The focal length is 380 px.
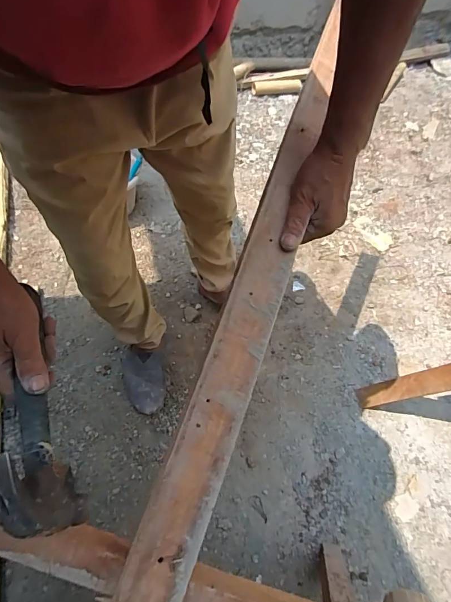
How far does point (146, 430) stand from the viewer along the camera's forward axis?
3.253 feet

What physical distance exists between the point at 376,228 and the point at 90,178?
47.56 inches

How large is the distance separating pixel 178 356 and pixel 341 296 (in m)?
0.586

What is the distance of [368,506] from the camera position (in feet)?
2.986

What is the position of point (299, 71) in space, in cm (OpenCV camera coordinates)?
(38.2, -118.3, 205.9)

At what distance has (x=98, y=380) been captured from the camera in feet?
3.465

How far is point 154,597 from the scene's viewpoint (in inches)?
13.97

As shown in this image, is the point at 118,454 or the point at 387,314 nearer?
the point at 118,454

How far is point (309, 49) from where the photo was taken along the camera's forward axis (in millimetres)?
2074

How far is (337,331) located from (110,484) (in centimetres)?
77.8

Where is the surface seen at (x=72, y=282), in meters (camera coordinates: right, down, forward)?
(-0.505, -0.056, 1.262)

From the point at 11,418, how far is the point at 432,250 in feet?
4.926

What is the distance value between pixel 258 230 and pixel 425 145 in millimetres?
1800

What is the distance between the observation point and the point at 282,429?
994 millimetres

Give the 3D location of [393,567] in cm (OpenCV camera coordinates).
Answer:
(38.7, 61.5, 85.3)

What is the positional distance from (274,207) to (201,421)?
0.257m

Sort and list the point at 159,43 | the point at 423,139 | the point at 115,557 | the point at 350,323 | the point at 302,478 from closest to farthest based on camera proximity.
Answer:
the point at 159,43 < the point at 115,557 < the point at 302,478 < the point at 350,323 < the point at 423,139

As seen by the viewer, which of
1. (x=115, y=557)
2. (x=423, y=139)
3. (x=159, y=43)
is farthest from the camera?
(x=423, y=139)

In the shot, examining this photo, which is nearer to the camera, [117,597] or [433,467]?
[117,597]

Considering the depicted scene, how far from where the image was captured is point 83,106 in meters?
0.499

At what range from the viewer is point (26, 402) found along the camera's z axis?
35.4 centimetres

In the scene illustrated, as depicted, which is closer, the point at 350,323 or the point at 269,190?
the point at 269,190

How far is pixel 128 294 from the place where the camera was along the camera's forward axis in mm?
777
